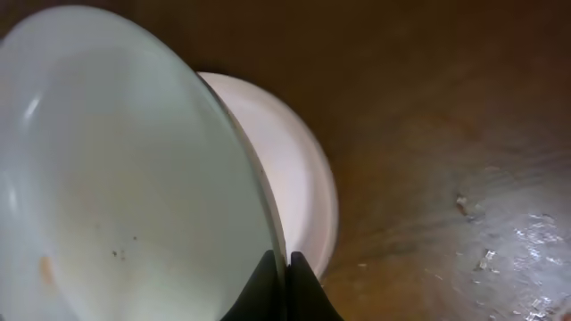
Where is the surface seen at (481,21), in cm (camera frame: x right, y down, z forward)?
(12.4, -8.6, 17.9)

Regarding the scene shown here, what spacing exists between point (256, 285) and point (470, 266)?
0.190 metres

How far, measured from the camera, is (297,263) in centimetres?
8.2

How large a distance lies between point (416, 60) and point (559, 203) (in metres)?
0.129

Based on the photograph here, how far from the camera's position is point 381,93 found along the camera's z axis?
193mm

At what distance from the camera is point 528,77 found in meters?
0.178

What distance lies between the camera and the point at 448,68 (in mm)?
185

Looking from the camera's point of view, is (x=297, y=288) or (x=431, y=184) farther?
(x=431, y=184)

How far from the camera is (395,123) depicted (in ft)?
0.635

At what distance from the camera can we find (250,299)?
0.207 feet

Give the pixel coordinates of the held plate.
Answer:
[125, 169]

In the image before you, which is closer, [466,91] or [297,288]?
[297,288]

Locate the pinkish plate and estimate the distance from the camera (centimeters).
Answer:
[303, 196], 20.7 centimeters

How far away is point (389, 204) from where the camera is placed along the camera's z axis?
20.0cm

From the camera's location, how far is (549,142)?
0.180m

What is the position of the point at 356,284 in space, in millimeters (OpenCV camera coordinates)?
(54, 92, 210)

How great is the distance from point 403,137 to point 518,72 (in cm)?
7.8

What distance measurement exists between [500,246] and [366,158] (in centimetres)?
10.6
